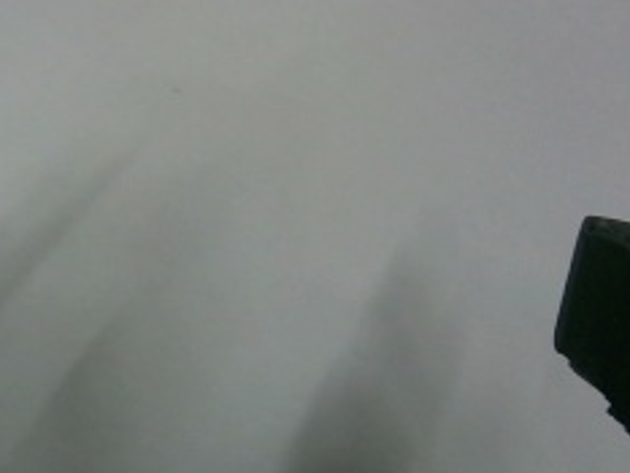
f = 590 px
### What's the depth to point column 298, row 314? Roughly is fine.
~136 millimetres

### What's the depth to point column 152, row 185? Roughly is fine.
~140 millimetres

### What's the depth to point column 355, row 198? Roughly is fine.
~156 millimetres

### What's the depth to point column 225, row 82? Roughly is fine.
~162 millimetres

